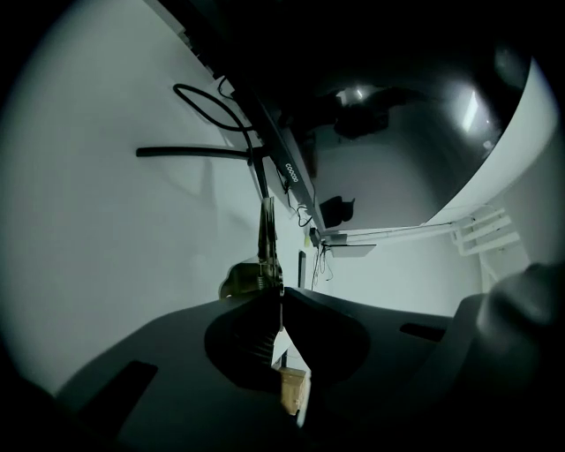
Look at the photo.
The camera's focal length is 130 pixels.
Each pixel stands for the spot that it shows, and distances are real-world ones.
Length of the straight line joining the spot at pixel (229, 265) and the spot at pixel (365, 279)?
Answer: Roughly 1879 mm
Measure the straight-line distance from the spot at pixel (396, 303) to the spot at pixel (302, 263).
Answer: Roughly 1787 mm
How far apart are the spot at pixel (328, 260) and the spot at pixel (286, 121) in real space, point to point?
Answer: Roughly 1675 mm
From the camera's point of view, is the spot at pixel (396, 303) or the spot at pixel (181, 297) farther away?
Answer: The spot at pixel (396, 303)
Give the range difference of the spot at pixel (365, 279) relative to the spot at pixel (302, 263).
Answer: Roughly 946 mm
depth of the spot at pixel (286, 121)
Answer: Roughly 127 mm
